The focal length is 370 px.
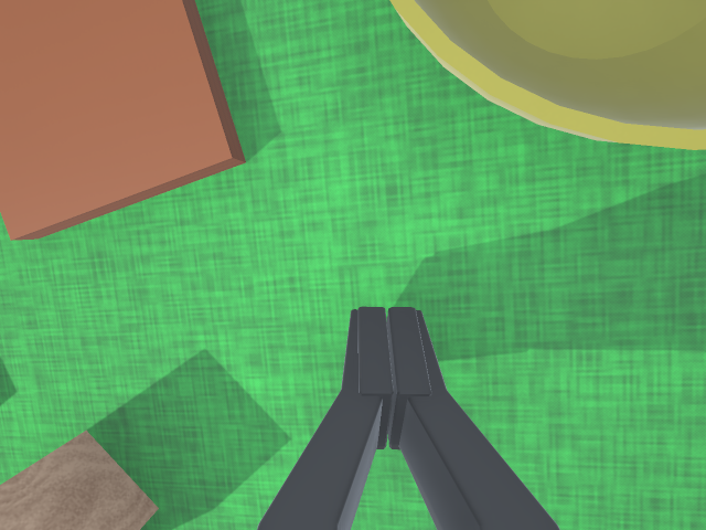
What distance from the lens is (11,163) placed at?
0.118 metres

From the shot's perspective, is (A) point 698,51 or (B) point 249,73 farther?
(B) point 249,73

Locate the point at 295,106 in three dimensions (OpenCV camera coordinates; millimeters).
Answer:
(-17, -47, 110)

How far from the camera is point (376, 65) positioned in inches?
4.11

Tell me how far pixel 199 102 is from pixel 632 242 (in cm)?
12.6

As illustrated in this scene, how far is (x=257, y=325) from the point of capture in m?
0.120

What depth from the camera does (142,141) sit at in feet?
0.359

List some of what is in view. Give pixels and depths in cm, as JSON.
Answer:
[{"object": "tile", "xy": [104, 108], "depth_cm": 11.0}]

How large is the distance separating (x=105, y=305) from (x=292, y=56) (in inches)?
4.12

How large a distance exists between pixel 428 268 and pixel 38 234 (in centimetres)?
13.1

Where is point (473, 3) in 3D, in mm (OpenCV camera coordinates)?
(30, -65, 91)

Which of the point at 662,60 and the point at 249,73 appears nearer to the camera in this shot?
the point at 662,60

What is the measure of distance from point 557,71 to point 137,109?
0.378ft

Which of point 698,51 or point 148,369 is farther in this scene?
point 148,369

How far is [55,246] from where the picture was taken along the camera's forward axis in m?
0.129

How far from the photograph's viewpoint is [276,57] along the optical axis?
109 mm

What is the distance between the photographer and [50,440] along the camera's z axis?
140 mm

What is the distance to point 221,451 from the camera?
128 mm
